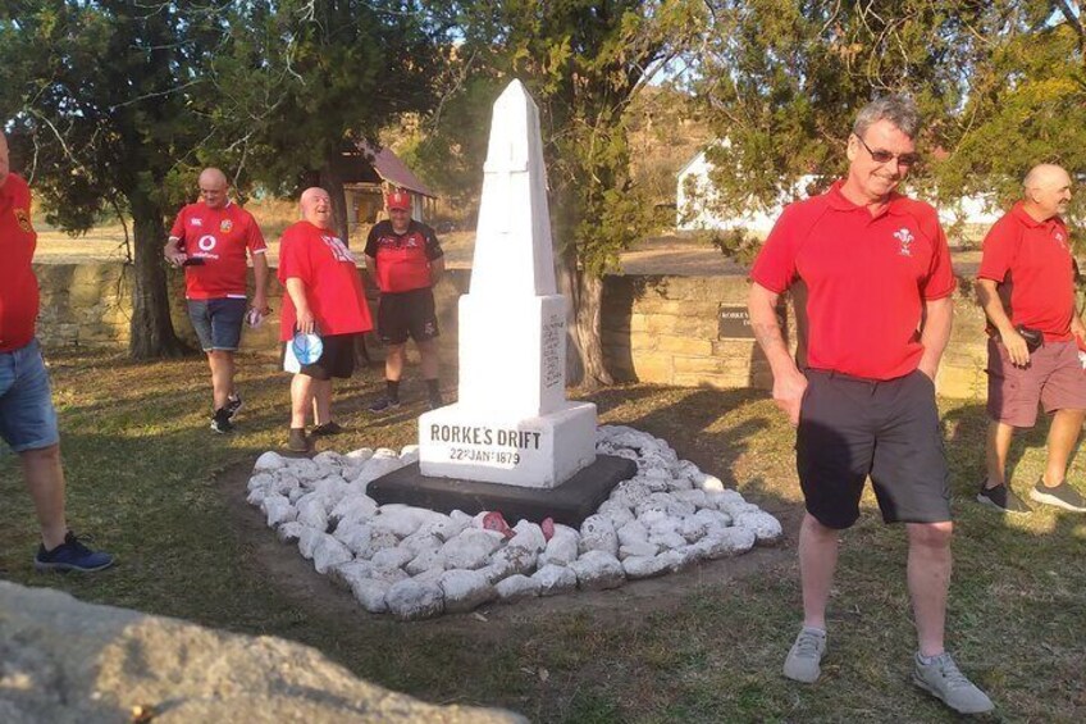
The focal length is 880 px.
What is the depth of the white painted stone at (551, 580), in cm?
364.5
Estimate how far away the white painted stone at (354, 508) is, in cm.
446.5
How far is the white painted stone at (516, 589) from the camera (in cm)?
357.6
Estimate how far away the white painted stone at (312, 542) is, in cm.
407.0
